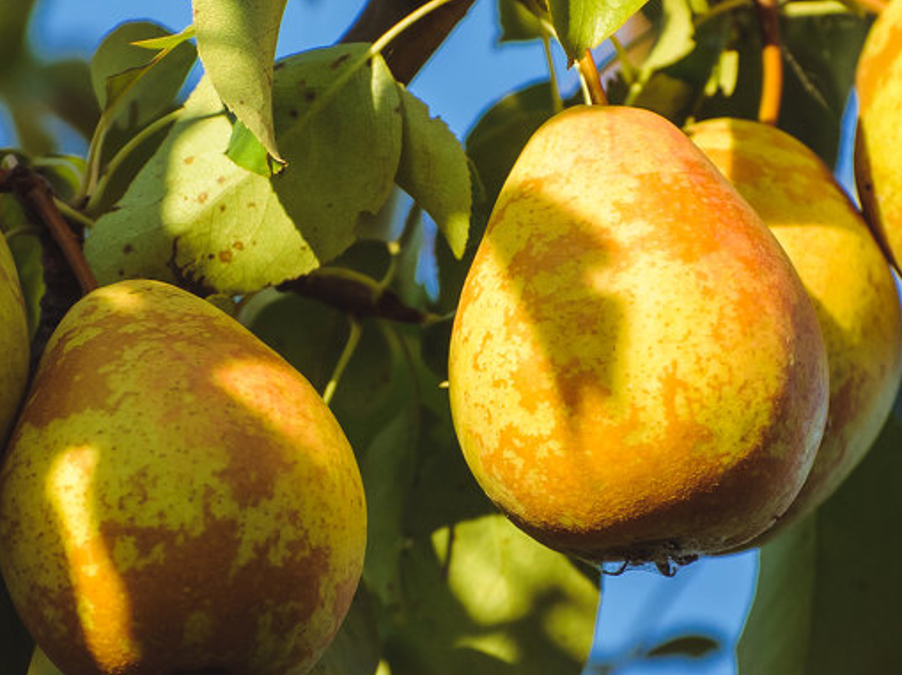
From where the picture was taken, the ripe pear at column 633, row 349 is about 30.7 centimeters away.
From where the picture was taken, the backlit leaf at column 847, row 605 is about 42.0 centimeters away.
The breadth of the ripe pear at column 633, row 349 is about 7.3 centimeters.
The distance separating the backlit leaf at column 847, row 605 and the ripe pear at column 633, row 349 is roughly 13.9 centimeters.
